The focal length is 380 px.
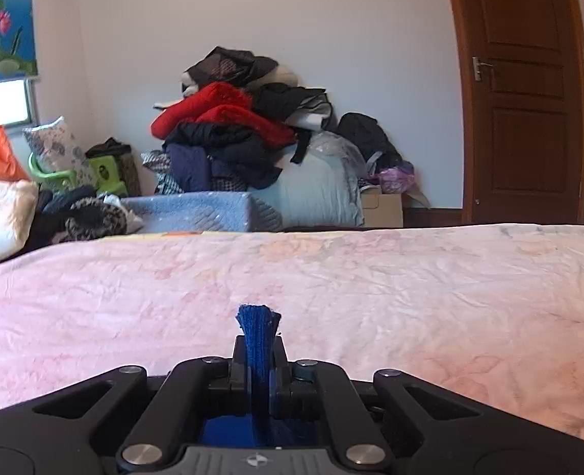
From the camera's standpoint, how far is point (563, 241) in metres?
0.481

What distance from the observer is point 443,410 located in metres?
0.073

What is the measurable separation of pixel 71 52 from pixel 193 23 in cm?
103.0

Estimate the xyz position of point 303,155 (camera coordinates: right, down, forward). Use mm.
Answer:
(58, -405, 1850)

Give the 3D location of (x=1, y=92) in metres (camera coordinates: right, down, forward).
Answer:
(-1.844, -0.976, 1.804)

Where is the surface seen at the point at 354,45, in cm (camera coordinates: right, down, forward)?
(38.8, -112.6, 203.0)

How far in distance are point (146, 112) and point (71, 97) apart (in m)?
0.636

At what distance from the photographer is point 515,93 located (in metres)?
1.862

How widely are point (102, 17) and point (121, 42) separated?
12.14 inches

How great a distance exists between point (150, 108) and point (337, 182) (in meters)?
1.494

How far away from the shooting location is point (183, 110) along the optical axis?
5.611 ft

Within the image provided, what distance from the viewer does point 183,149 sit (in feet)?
5.437

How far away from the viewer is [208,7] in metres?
2.107

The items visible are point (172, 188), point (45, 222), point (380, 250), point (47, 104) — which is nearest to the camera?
point (380, 250)

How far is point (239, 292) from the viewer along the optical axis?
18.24 inches

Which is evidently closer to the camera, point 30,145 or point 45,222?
point 45,222

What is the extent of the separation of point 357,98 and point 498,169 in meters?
0.946

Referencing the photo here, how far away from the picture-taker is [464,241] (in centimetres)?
53.7

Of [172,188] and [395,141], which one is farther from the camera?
[395,141]

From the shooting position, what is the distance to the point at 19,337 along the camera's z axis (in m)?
0.375

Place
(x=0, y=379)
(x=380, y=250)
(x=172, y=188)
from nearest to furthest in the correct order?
(x=0, y=379), (x=380, y=250), (x=172, y=188)

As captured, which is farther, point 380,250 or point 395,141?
point 395,141

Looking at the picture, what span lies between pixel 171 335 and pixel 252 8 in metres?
2.270
